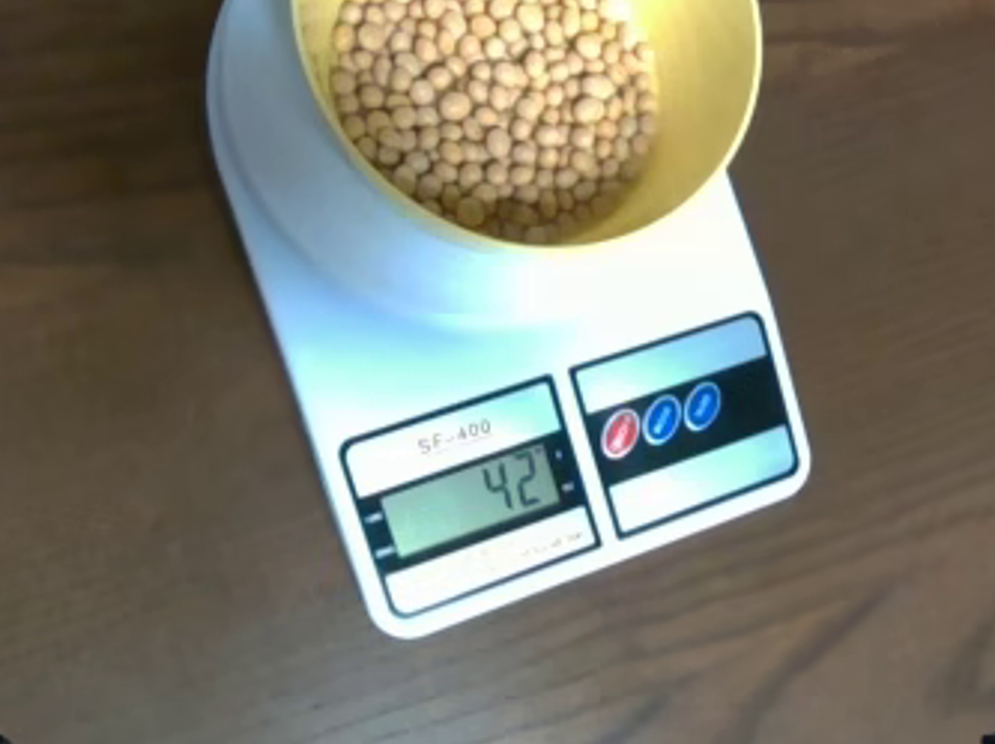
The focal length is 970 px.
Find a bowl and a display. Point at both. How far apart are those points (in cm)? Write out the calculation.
Bowl: at (694, 31), depth ≈ 26.8 cm
Display: at (482, 497), depth ≈ 29.0 cm
Gap in the image plane ≈ 14.3 cm
Depth gap = 29.0 − 26.8 = 2.2 cm
Distance = √(gap in the image plane² + depth gap²) = √(14.3² + 2.2²) = 14.5 cm
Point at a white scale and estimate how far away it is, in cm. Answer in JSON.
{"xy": [548, 407], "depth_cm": 29.4}
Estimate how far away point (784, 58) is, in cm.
34.5
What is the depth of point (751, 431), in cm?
31.2
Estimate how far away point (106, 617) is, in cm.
28.1
